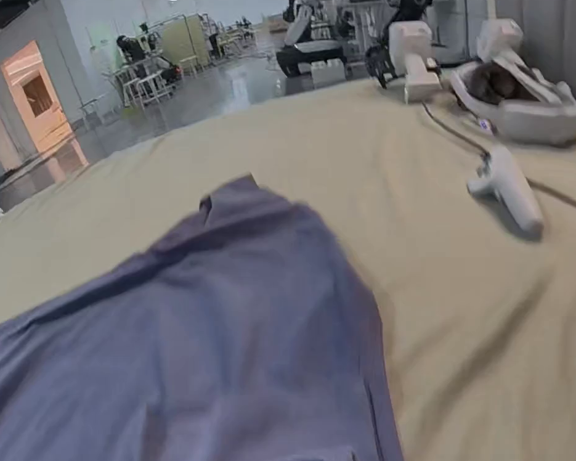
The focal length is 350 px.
In this picture, how far from the camera is the spot at pixel 401,26 in centimetres? No need to be exact. Answer in a sentence. From the lens, the spot at pixel 401,26 is about 70 centimeters away.
Which object has the greater depth, the spot at pixel 458,332 or the spot at pixel 234,93? Answer in a sentence. Out of the spot at pixel 458,332 and the spot at pixel 234,93, the one further from the camera is the spot at pixel 234,93.
Find the depth of the spot at pixel 173,80. In centimetres, please. No need to be exact. Answer in a sentence. The camera sees the spot at pixel 173,80 at a depth of 610 centimeters.
